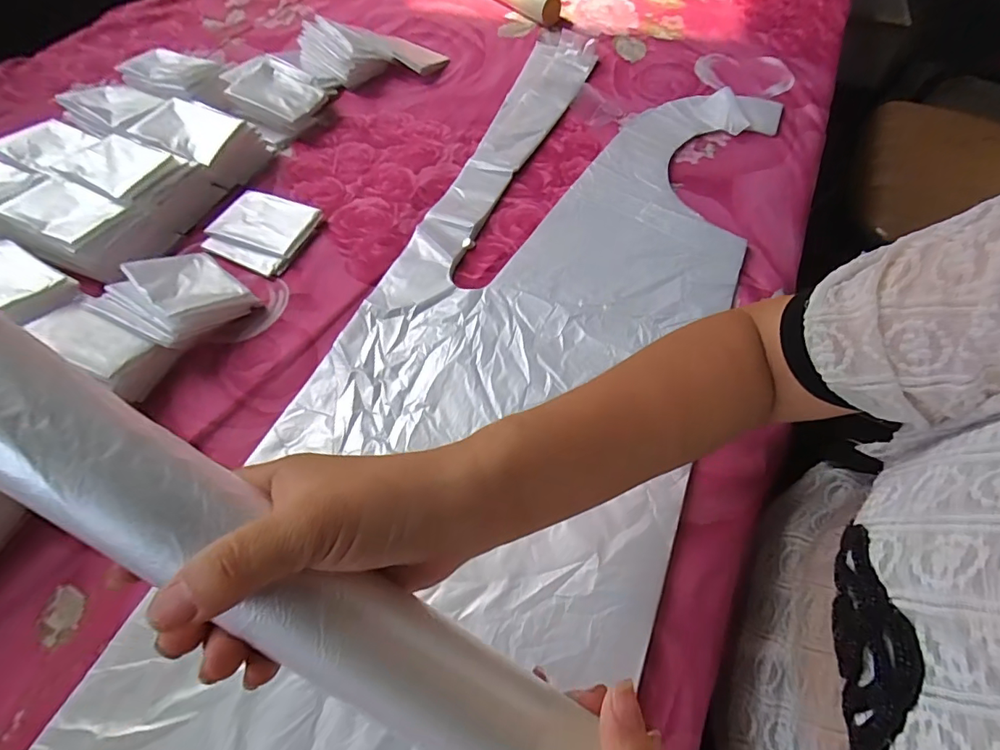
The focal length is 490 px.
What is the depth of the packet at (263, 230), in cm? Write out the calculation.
Edges: (202, 246), (323, 217)
Real size ~ 12.0 cm
Size in pixels = sqrt((323 - 202)**2 + (246 - 217)**2) = 124 px
Distance = focal length * real size / size in pixels = 490 * 12.0 / 124 = 47.4 cm
